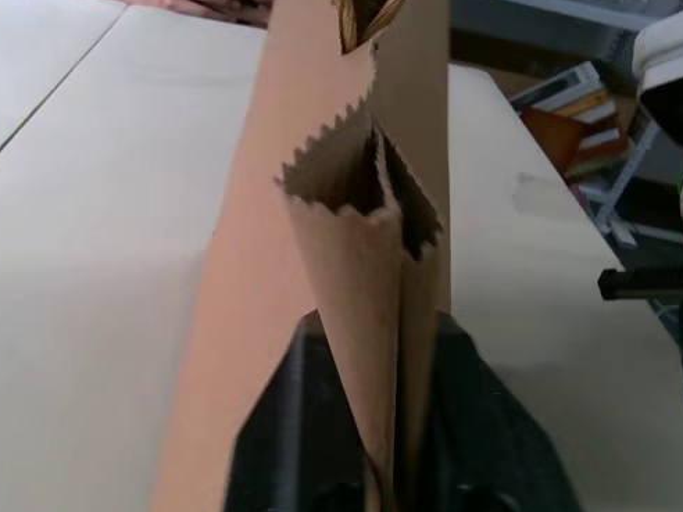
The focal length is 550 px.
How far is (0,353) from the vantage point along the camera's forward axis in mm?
203

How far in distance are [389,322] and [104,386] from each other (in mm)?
174

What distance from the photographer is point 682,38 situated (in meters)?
0.189

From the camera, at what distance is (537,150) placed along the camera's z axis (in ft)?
1.605

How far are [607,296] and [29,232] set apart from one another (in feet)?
0.892

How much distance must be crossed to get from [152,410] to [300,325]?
0.150 meters

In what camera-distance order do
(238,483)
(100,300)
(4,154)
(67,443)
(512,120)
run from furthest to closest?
(512,120) → (4,154) → (100,300) → (67,443) → (238,483)

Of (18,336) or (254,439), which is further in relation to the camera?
(18,336)

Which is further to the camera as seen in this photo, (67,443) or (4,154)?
(4,154)

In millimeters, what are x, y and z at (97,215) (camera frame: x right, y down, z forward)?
(-130, -22, 286)

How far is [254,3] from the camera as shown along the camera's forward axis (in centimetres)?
79.8

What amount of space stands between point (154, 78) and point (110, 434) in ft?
1.121

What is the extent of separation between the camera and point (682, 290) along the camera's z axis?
7.83 inches

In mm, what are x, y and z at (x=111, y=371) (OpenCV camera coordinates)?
(-90, 45, 208)

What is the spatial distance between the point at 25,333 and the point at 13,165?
13.8cm

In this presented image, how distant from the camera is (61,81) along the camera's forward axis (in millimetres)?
405

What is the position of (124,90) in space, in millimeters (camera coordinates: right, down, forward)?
(-166, -127, 415)

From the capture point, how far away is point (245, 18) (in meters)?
0.804

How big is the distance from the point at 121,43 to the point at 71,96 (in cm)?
12.7

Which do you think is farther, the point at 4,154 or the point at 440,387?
the point at 4,154

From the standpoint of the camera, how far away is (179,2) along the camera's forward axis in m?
0.792

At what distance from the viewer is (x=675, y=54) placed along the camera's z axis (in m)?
0.190

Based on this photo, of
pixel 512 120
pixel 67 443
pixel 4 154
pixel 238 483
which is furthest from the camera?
pixel 512 120
